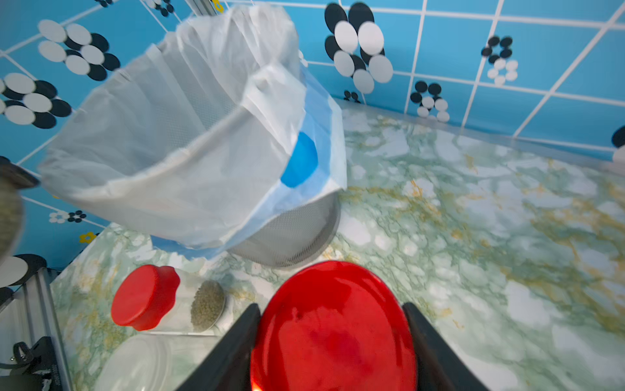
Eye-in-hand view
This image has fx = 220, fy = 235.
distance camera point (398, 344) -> 7.6 centimetres
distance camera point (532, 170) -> 34.4 centimetres
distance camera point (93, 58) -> 48.1 centimetres
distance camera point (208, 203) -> 16.1 centimetres
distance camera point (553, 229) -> 29.7 centimetres
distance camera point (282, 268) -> 36.0 centimetres
